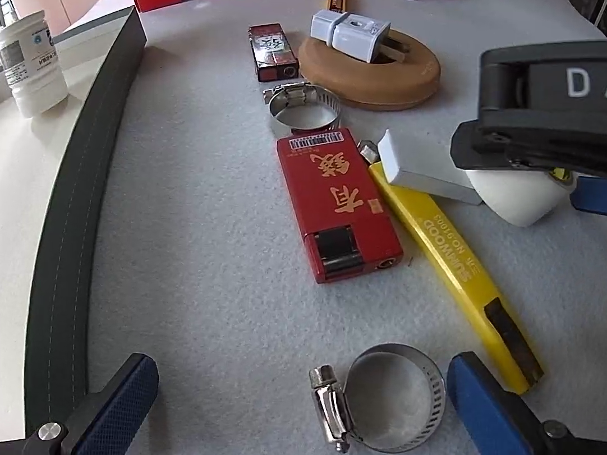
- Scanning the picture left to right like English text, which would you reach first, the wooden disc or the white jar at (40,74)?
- the white jar
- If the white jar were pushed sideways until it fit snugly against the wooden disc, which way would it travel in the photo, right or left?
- right
